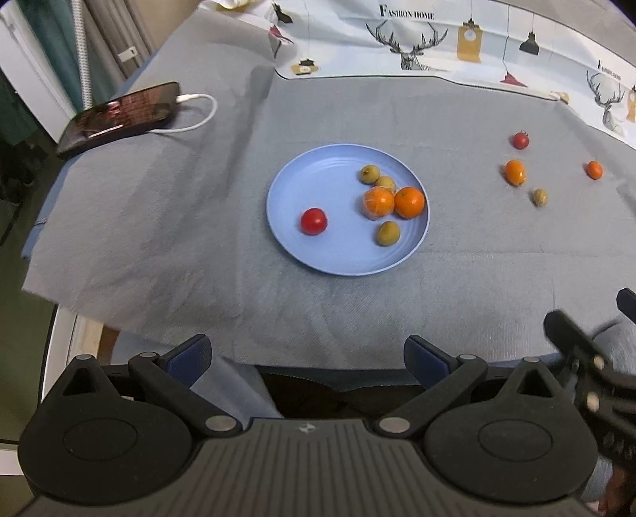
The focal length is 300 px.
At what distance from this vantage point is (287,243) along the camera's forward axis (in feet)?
1.075

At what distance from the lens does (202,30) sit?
308mm

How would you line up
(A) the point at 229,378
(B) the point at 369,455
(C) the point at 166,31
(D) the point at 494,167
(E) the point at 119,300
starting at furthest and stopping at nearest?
(C) the point at 166,31
(D) the point at 494,167
(A) the point at 229,378
(E) the point at 119,300
(B) the point at 369,455

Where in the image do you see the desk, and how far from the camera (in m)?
(158,223), 0.242 m

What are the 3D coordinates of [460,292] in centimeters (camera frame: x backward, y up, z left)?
(-30.6, -3.1, -17.1)

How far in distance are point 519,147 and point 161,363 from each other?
0.559 meters

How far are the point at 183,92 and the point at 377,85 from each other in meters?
0.362

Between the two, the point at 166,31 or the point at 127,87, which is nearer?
the point at 127,87

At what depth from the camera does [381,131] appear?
420 mm

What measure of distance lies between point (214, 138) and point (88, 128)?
0.157 metres

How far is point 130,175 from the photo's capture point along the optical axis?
0.228 meters

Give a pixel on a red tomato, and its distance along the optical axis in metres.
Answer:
[313,221], 0.330 metres

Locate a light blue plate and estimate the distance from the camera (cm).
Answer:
[293, 247], 33.0 cm

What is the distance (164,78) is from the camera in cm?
28.3

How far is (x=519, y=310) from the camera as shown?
286 millimetres

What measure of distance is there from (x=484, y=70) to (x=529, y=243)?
44.9cm

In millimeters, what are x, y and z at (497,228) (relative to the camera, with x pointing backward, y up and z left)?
(-334, 50, -248)

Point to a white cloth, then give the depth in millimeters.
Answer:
(497, 44), 430 millimeters

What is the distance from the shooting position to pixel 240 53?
1.164ft

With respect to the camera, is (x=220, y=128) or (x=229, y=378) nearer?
(x=229, y=378)

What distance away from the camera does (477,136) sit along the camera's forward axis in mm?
404
